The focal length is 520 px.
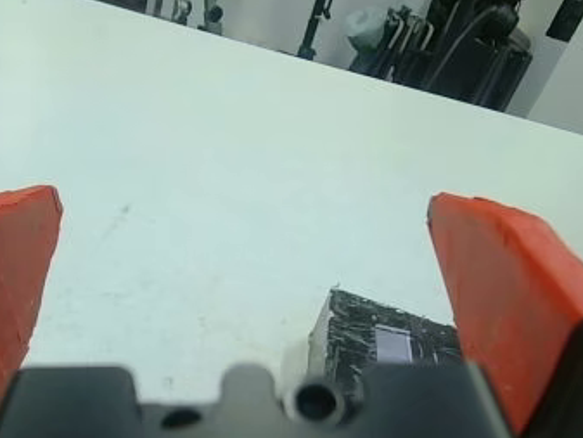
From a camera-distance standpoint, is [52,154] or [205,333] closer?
[205,333]

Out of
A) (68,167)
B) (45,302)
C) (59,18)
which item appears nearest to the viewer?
(45,302)

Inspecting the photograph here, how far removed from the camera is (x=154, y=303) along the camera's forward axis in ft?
0.66

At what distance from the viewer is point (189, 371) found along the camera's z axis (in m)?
0.17

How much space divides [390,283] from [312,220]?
63 millimetres

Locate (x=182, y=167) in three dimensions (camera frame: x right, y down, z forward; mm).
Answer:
(-68, -33, 325)

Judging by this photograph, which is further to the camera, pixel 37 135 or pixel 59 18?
pixel 59 18

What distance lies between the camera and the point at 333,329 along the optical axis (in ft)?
0.58

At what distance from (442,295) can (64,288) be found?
0.19 meters

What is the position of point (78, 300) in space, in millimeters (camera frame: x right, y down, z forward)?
(-80, 30, 188)

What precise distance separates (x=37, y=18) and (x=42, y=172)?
0.33 m

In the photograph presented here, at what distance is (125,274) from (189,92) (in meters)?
0.28

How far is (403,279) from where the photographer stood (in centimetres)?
28.2

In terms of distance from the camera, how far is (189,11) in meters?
2.60

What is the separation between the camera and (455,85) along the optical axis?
2.18 meters

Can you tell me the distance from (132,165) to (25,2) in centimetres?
37.1

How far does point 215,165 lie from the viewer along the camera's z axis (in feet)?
1.12

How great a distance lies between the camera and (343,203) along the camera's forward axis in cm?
34.8

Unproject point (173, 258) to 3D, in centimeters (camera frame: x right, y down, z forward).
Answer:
(-5.3, 1.8, 23.3)

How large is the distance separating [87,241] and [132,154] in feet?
0.35

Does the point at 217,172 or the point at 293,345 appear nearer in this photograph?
the point at 293,345

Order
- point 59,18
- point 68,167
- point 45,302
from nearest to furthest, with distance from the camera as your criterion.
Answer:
point 45,302
point 68,167
point 59,18

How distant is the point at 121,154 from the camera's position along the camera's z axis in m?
0.31
